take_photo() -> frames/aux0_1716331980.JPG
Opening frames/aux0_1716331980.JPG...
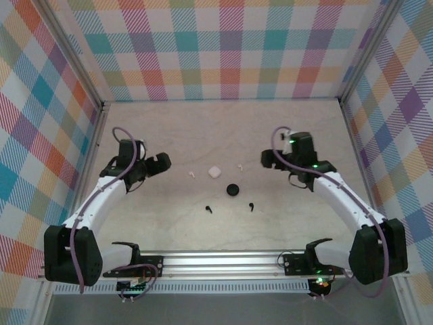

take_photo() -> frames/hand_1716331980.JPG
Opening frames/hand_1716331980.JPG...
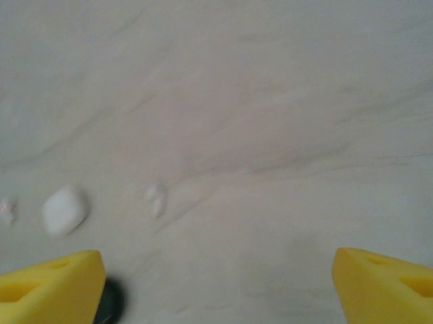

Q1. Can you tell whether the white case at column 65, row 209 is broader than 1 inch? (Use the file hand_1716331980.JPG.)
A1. yes

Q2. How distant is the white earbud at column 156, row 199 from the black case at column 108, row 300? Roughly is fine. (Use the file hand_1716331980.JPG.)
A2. around 4 inches

